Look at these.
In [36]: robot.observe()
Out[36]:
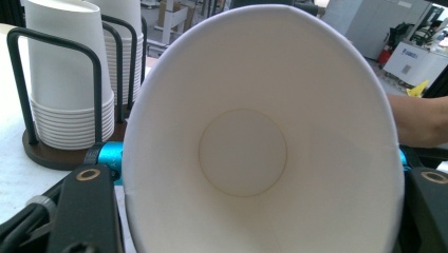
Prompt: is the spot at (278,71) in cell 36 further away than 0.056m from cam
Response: yes

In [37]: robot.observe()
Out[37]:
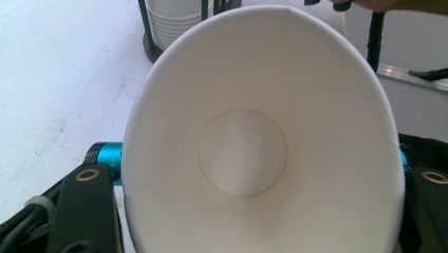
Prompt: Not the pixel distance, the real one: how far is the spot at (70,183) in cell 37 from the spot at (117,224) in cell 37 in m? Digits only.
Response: 0.023

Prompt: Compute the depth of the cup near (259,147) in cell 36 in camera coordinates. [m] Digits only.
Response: 0.124

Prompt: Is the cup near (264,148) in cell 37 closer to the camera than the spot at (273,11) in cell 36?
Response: no

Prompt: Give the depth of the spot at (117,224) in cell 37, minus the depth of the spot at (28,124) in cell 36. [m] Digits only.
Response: -0.173

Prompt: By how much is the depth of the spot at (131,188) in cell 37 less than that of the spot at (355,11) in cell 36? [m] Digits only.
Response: 3.292

